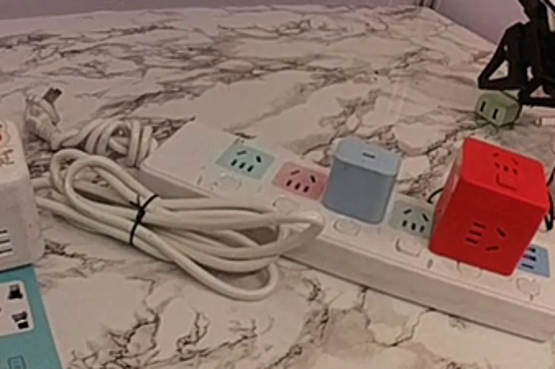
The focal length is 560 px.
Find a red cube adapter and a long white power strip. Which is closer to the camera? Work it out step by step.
Red cube adapter: pixel (493, 205), depth ≈ 31.9 cm
Long white power strip: pixel (206, 161), depth ≈ 37.8 cm
Compare the depths: 31.9 < 37.8
Answer: red cube adapter
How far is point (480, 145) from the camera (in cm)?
36.2
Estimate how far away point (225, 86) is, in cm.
55.2
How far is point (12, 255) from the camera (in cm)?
24.3
